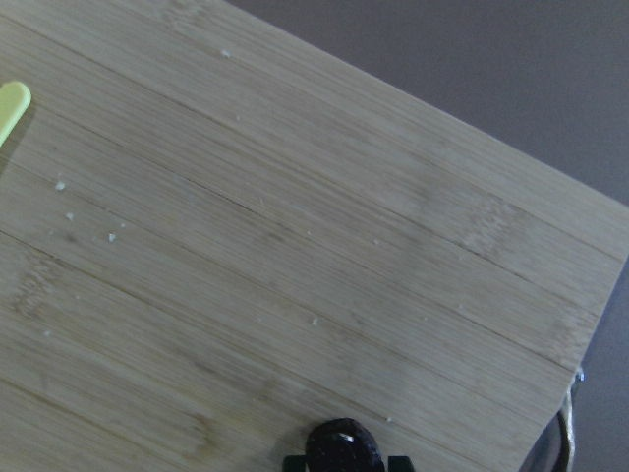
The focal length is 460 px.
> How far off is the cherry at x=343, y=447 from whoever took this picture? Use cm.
16.1 cm
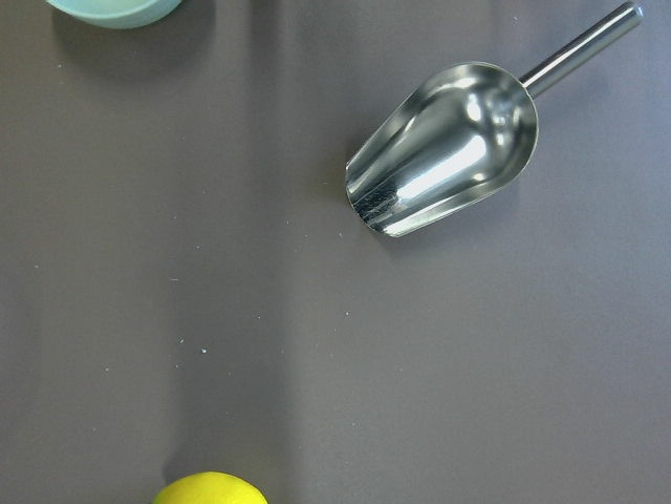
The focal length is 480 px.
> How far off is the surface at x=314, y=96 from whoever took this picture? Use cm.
39.0 cm
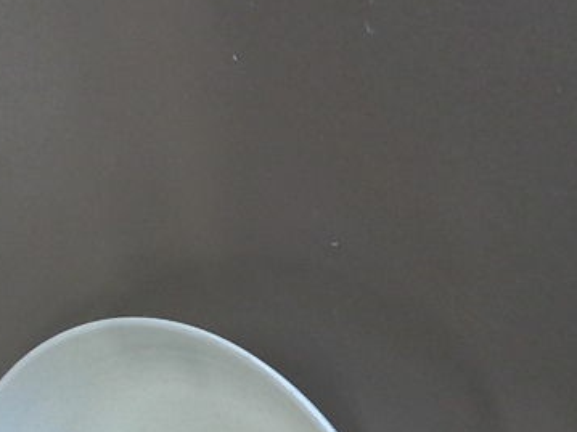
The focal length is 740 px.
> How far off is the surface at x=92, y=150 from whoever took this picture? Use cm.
33.6 cm
